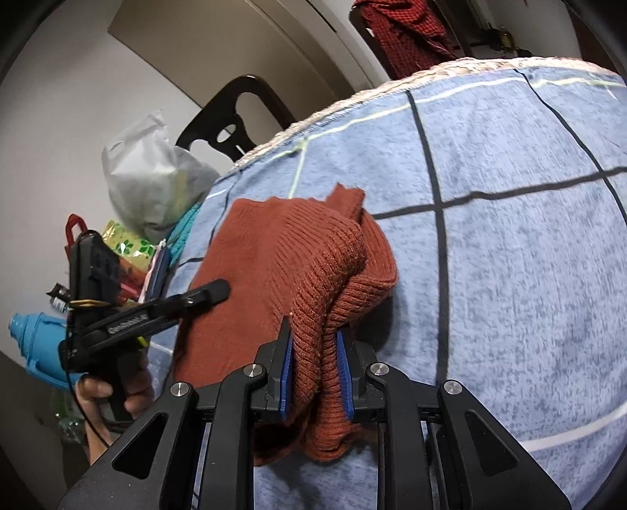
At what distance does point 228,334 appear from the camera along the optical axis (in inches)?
6.59

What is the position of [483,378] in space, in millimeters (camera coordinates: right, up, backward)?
(89, -59, -91)

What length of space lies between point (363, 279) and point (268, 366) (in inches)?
2.39

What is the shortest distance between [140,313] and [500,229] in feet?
0.803

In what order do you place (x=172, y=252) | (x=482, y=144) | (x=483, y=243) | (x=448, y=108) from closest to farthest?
1. (x=483, y=243)
2. (x=482, y=144)
3. (x=448, y=108)
4. (x=172, y=252)

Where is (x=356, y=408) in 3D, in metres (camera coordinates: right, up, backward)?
(0.015, -0.046, -0.066)

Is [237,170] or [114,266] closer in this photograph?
[114,266]

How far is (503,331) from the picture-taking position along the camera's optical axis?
95 millimetres

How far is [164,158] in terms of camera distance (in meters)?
0.546

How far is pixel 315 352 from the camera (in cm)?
10.2

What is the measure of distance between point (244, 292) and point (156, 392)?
0.854ft

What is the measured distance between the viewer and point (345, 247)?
0.388 ft

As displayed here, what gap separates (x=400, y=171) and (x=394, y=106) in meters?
0.118

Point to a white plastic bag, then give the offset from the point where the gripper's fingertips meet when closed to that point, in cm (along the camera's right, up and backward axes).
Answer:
[153,176], offset (-44.1, 28.1, -40.9)

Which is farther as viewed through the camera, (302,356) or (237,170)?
(237,170)

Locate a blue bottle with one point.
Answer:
(35, 345)

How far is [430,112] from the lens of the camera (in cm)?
19.3

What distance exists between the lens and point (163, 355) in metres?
0.303

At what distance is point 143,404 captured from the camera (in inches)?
5.78

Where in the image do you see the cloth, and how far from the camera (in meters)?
(509, 274), 0.105 meters
